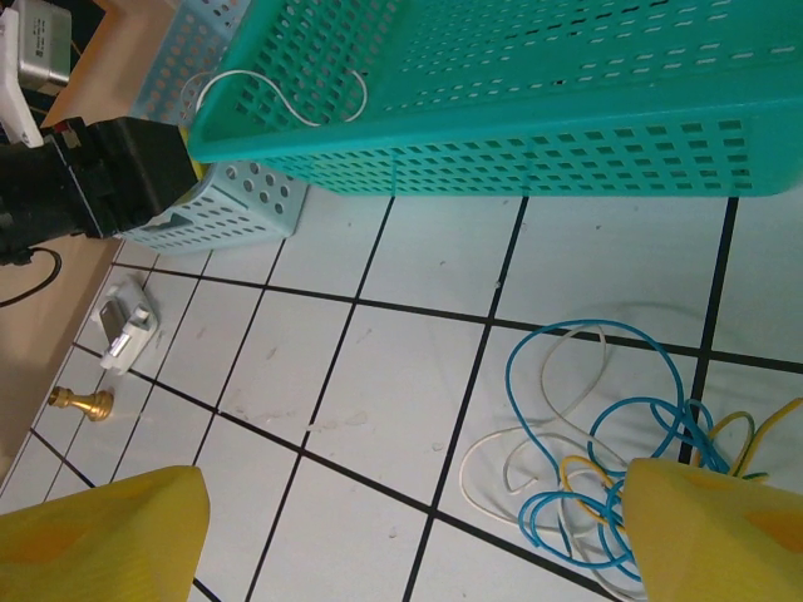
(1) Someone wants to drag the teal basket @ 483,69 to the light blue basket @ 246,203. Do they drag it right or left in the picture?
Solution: left
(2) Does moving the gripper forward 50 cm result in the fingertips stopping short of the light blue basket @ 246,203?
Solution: No.
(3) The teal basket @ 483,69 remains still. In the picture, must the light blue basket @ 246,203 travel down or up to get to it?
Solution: up
